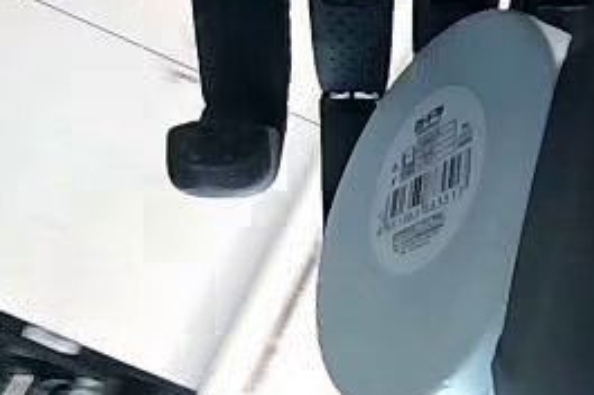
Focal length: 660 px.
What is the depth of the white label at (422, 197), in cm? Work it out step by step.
True span ≈ 2.9 cm
Edges: (396, 273), (462, 87)
Span in the image = sqrt((462 - 396)^2 + (273 - 87)^2) = 197 px
Depth = focal length * true span / span in the image = 660 * 2.9 / 197 = 9.7 cm
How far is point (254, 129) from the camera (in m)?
0.136
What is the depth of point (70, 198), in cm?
89.1
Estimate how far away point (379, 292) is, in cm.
10.0
